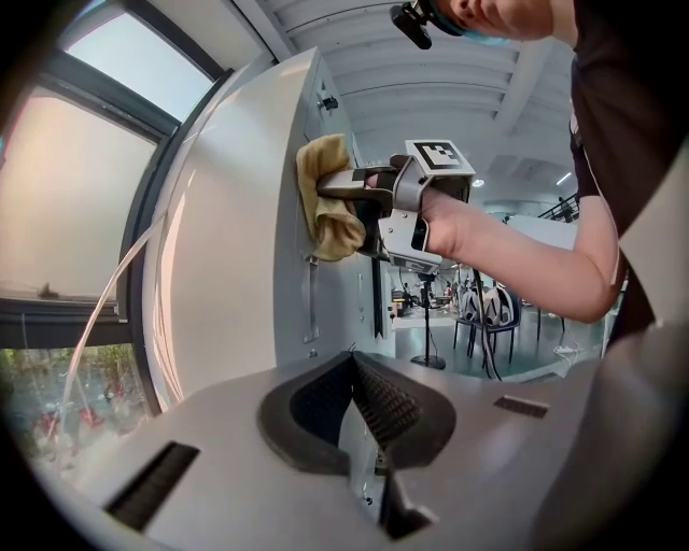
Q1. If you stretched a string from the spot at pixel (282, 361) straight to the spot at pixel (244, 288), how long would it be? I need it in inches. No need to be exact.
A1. 3 in.

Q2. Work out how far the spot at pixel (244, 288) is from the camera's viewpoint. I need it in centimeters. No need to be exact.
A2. 14 cm.

